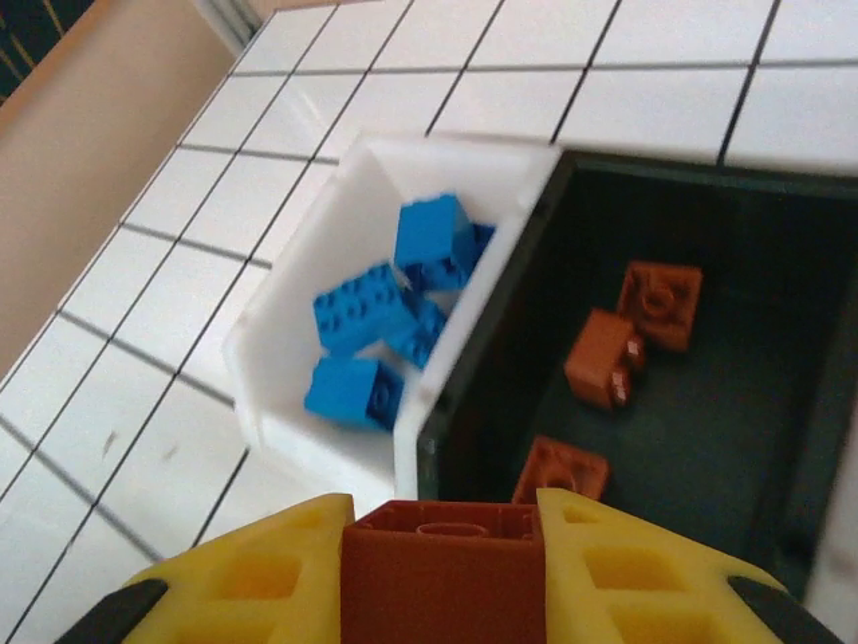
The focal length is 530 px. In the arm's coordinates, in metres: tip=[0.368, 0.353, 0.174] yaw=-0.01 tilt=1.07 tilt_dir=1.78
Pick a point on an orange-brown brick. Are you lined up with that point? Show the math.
Orange-brown brick: pixel (440, 599)
Spot straight below the gripper: (440, 523)
Gap right in the image ≈ 0.006 m
Gap up in the image ≈ -0.014 m
Image right, in the arm's axes = (cos(yaw), sin(yaw)) = (cos(-0.01), sin(-0.01)) = (1.000, -0.010)
Image up, in the arm's axes = (-sin(yaw), cos(yaw)) = (0.010, 1.000)
Move = gap right × image right + gap up × image up = 0.006 × (1.000, -0.010) + (-0.014) × (0.010, 1.000) = (0.006, -0.014) m
New position = tip + move = (0.368, 0.353) + (0.006, -0.014) = (0.374, 0.339) m
Length of the move = √(0.006² + (-0.014)²) = 0.015 m
Lined up (within 0.02 m)? 0.015 < 0.02, so yes
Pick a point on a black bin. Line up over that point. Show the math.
Black bin: pixel (725, 442)
Spot straight below the gripper: (440, 523)
Gap right in the image ≈ 0.066 m
Gap up in the image ≈ 0.056 m
Image right, in the arm's axes = (cos(yaw), sin(yaw)) = (cos(-0.01), sin(-0.01)) = (1.000, -0.010)
Image up, in the arm's axes = (-sin(yaw), cos(yaw)) = (0.010, 1.000)
Move = gap right × image right + gap up × image up = 0.066 × (1.000, -0.010) + 0.056 × (0.010, 1.000) = (0.067, 0.055) m
New position = tip + move = (0.368, 0.353) + (0.067, 0.055) = (0.435, 0.408) m
Length of the move = √(0.067² + 0.055²) = 0.087 m
Already lined up (within 0.02 m)? 0.087 ≥ 0.02, so no
